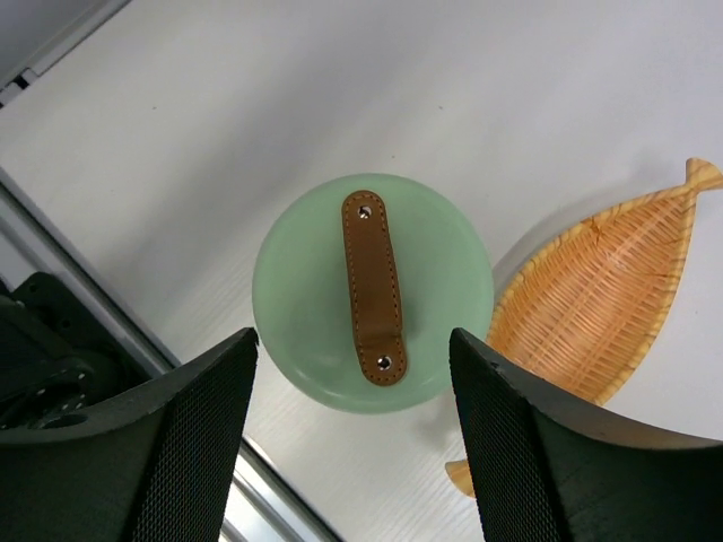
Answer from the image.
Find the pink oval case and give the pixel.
Not found
